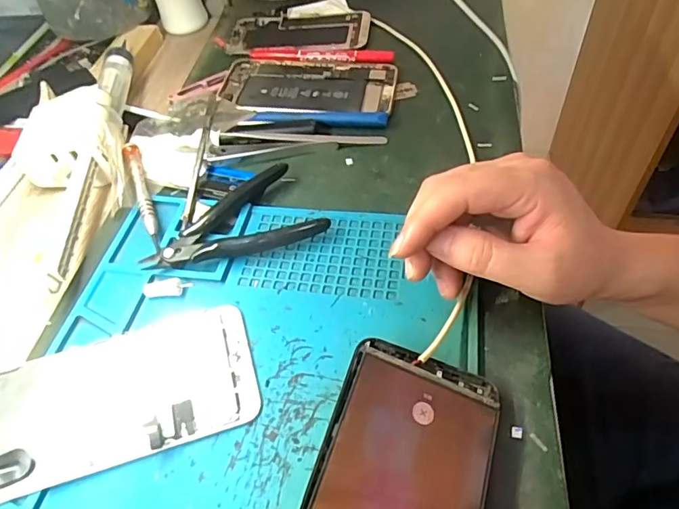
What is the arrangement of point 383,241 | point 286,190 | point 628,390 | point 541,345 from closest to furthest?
point 541,345
point 383,241
point 286,190
point 628,390

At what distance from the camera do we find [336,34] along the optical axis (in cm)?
50.0

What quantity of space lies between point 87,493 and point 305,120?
0.957 ft

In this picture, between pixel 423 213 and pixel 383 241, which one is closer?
pixel 423 213

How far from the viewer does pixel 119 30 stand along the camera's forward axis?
518 mm

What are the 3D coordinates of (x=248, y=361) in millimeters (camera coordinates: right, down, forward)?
(-52, 61, 280)

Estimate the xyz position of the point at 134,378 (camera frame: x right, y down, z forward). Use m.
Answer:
(-0.116, 0.070, 0.279)

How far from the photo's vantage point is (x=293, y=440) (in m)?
0.25

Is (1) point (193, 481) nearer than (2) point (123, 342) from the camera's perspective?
Yes

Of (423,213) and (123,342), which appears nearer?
(423,213)

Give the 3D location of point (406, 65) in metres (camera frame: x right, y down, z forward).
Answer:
(0.062, -0.174, 0.455)

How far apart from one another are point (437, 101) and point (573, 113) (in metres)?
0.94

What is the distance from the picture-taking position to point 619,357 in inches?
20.45

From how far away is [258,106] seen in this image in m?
0.42

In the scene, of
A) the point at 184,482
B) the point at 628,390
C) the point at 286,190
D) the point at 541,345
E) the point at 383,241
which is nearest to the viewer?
the point at 184,482

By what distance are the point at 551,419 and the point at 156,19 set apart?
0.54m

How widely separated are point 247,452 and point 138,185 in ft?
0.71

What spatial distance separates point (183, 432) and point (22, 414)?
90 mm

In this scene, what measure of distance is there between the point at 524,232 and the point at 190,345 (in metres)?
0.20

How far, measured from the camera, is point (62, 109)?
1.268 ft

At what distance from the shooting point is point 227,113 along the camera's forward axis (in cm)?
41.2

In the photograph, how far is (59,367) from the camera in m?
0.28

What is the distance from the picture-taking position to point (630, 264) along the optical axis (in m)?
0.27
